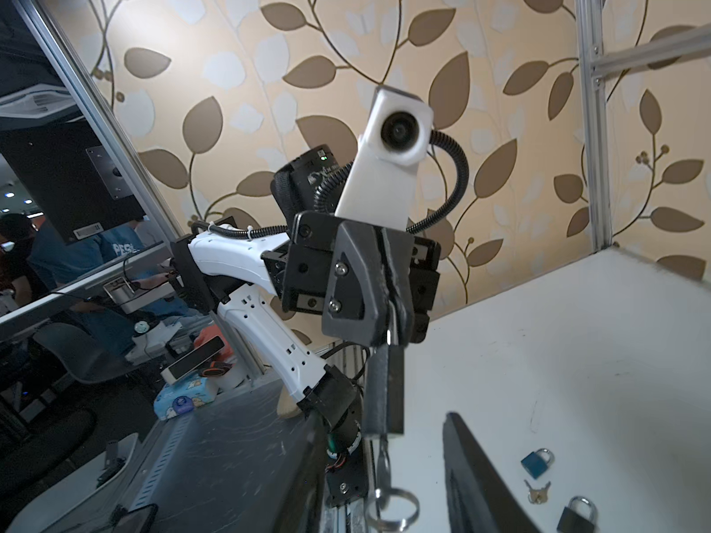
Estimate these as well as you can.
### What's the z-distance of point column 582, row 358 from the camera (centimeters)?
50.4

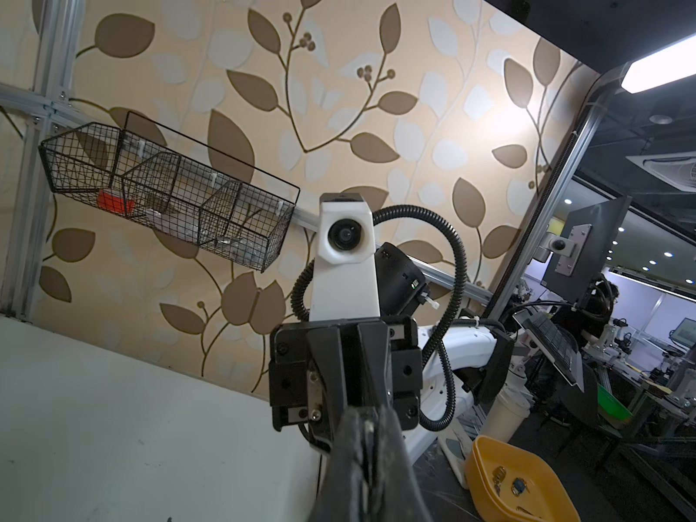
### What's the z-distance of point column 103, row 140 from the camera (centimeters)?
61.8

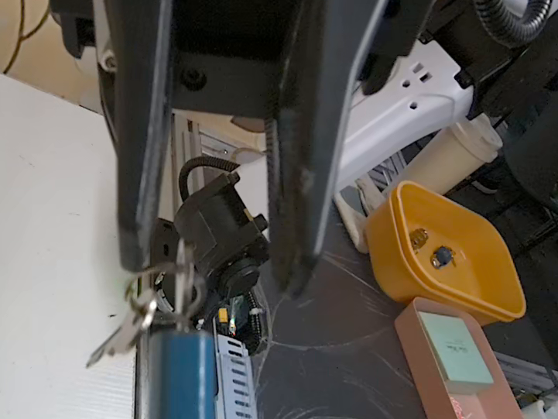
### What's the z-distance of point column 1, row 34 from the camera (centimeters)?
63.0

